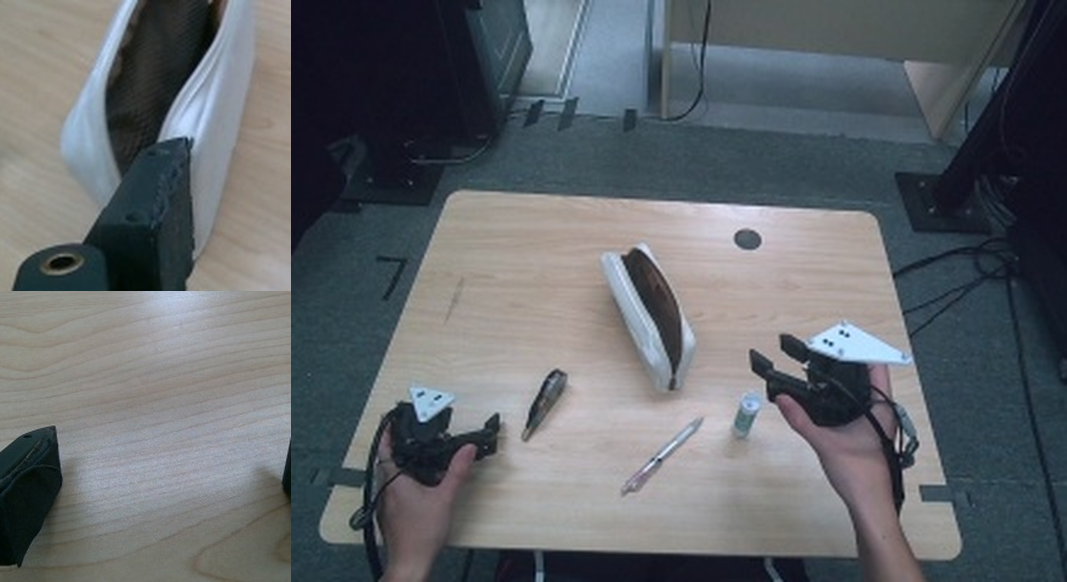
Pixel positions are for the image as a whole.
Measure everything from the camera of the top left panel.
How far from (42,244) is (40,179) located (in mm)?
54

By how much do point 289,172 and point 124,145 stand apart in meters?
0.120

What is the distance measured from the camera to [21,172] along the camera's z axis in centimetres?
37.3

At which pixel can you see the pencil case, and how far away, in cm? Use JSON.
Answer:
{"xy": [166, 79], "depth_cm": 30.7}

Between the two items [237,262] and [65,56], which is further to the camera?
[65,56]

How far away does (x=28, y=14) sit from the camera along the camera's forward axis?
0.524m

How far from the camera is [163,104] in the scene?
29.0 cm

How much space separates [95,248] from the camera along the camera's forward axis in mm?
74

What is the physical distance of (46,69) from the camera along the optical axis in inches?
17.81

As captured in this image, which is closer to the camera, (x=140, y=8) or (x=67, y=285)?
(x=67, y=285)

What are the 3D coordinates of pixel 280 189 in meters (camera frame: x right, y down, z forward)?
(0.087, 0.028, 0.310)

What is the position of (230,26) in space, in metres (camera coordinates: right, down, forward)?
(0.046, -0.064, 0.266)

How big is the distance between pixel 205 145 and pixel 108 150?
45 mm

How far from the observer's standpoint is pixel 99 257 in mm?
71

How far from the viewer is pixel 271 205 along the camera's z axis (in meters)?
0.304

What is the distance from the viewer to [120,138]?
25.9 centimetres

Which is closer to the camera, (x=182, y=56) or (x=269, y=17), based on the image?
(x=182, y=56)

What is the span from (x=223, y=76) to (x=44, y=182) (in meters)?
0.164
